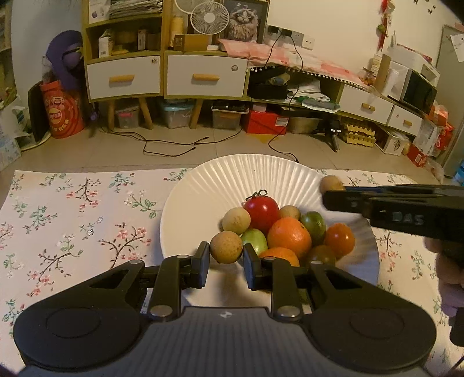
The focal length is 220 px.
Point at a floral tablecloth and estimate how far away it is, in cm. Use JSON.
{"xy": [72, 217], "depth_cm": 20.4}
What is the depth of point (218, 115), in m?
1.024
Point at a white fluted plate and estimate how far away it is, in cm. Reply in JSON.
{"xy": [232, 174], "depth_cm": 23.6}
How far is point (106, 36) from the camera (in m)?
0.649
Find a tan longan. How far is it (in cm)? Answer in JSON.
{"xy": [226, 247], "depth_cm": 14.3}
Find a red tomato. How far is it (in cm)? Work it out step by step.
Position in the image: (262, 209)
Edge pixels: (250, 221), (274, 200)
Size in pixels = √((274 - 250)² + (221 - 200)²) = 32 px
True size ≈ 3.1 cm
Distance from the camera = focal length · true size / size in pixels = 220 · 3.1 / 32 = 21.3 cm
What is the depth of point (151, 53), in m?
0.740
